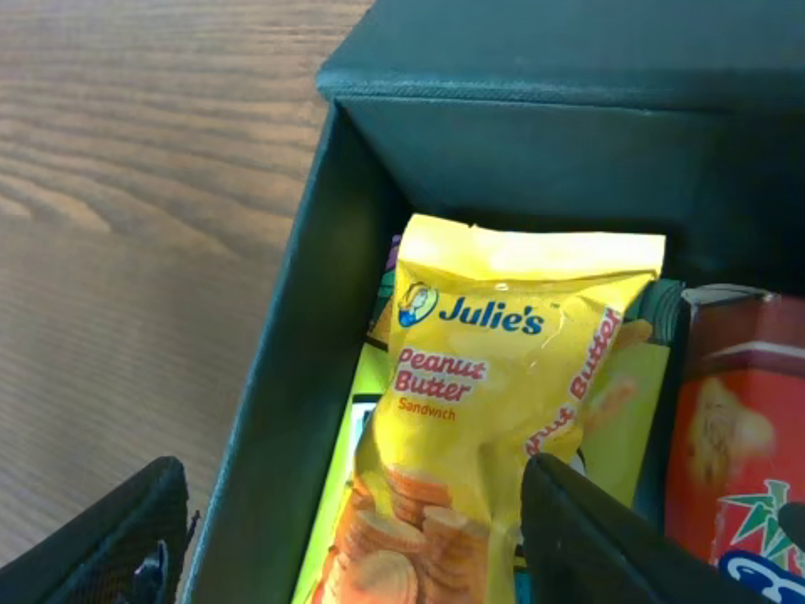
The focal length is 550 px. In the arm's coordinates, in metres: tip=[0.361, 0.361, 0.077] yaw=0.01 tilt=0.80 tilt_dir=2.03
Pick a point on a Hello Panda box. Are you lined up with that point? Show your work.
Hello Panda box: pixel (779, 458)
Where the gripper would land if lowered vertically: (396, 491)
Gap right in the image ≈ 0.073 m
Gap up in the image ≈ 0.007 m
Image right, in the arm's axes = (cos(yaw), sin(yaw)) = (cos(0.01), sin(0.01)) = (1.000, 0.010)
Image up, in the arm's axes = (-sin(yaw), cos(yaw)) = (-0.010, 1.000)
Move = gap right × image right + gap up × image up = 0.073 × (1.000, 0.010) + 0.007 × (-0.010, 1.000) = (0.073, 0.008) m
Goal = tip + move = (0.361, 0.361) + (0.073, 0.008) = (0.434, 0.369) m
Distance to move = √(0.073² + 0.008²) = 0.073 m
Lined up (within 0.02 m)? 0.073 ≥ 0.02, so no
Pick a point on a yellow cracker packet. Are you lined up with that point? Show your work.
Yellow cracker packet: pixel (514, 299)
Where the gripper would land if lowered vertically: (396, 491)
Gap right in the image ≈ 0.027 m
Gap up in the image ≈ 0.043 m
Image right, in the arm's axes = (cos(yaw), sin(yaw)) = (cos(0.01), sin(0.01)) = (1.000, 0.010)
Image up, in the arm's axes = (-sin(yaw), cos(yaw)) = (-0.010, 1.000)
Move = gap right × image right + gap up × image up = 0.027 × (1.000, 0.010) + 0.043 × (-0.010, 1.000) = (0.027, 0.043) m
Goal = tip + move = (0.361, 0.361) + (0.027, 0.043) = (0.388, 0.404) m
Distance to move = √(0.027² + 0.043²) = 0.051 m
Lined up (within 0.02 m)? 0.051 ≥ 0.02, so no
